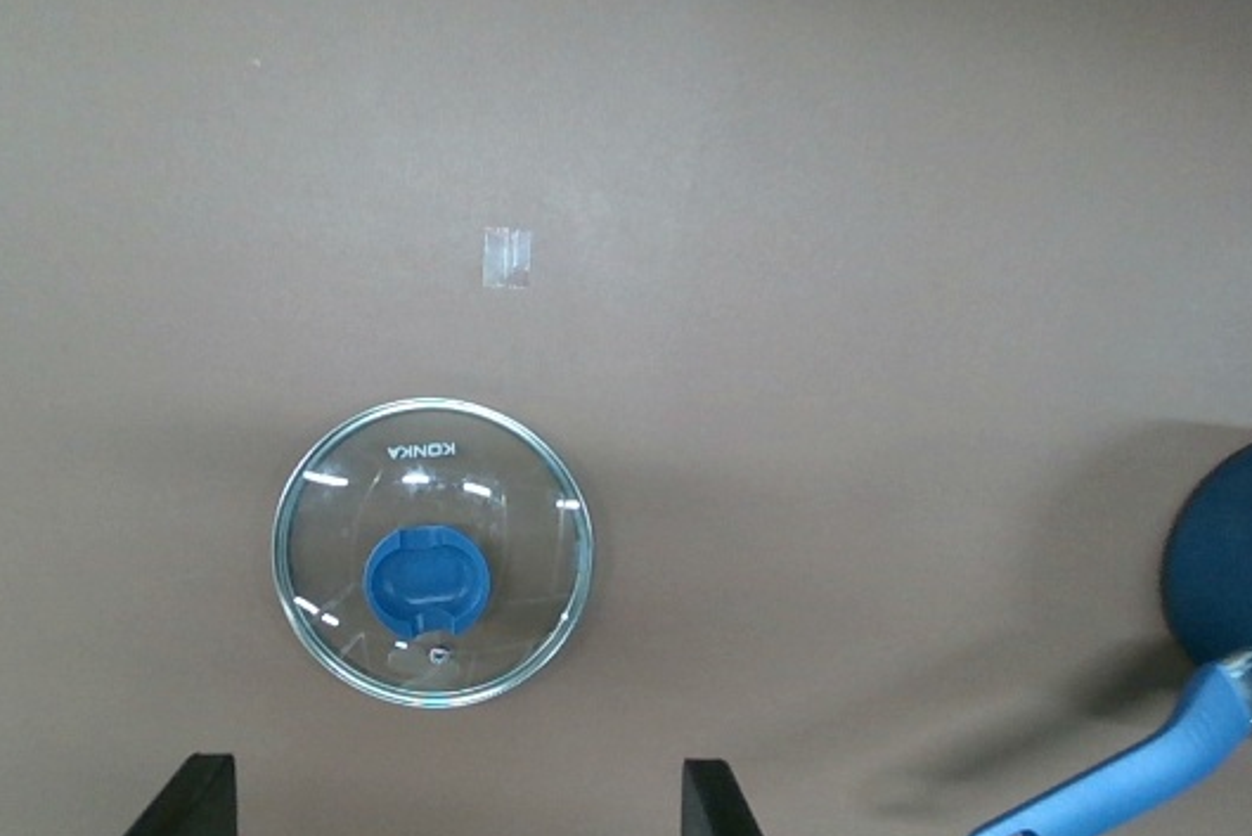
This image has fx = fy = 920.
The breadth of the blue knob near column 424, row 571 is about 6.1 centimetres.
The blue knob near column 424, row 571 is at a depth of 45.0 centimetres.
